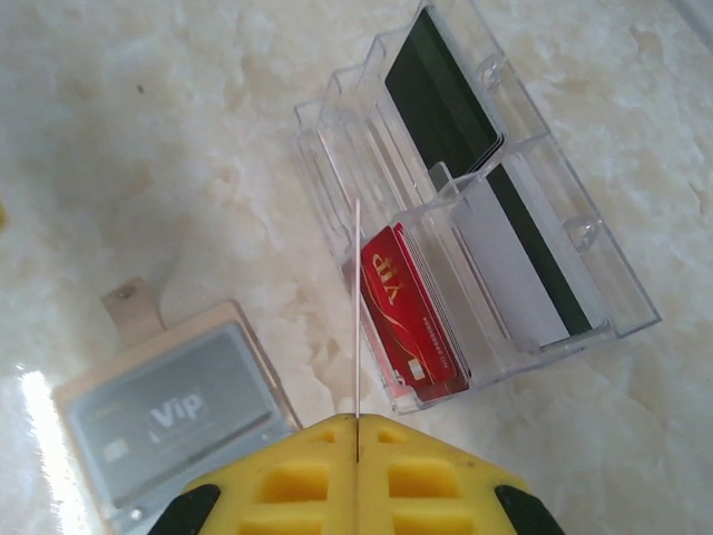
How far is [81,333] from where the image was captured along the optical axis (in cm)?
24.3

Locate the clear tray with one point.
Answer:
[335, 190]

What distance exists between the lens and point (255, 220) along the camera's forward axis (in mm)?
279

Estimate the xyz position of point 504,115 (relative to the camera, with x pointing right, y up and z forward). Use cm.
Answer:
(11.3, 12.0, 33.5)

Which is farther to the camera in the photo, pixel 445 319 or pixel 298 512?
pixel 445 319

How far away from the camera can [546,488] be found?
0.821 feet

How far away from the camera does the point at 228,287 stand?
0.26m

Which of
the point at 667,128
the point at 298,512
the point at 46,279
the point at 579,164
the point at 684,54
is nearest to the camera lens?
the point at 298,512

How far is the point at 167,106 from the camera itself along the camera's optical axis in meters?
0.30

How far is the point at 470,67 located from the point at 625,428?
0.23m

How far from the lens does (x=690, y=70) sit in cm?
38.0

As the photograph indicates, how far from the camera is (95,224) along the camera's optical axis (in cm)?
26.4

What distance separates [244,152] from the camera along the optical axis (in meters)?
0.29

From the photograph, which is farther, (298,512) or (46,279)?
(46,279)

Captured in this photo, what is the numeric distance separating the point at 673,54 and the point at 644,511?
374mm

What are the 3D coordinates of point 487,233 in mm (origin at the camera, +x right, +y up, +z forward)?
(67, 20, 224)

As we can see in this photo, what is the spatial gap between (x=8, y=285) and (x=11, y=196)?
0.187ft

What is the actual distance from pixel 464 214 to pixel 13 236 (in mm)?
260
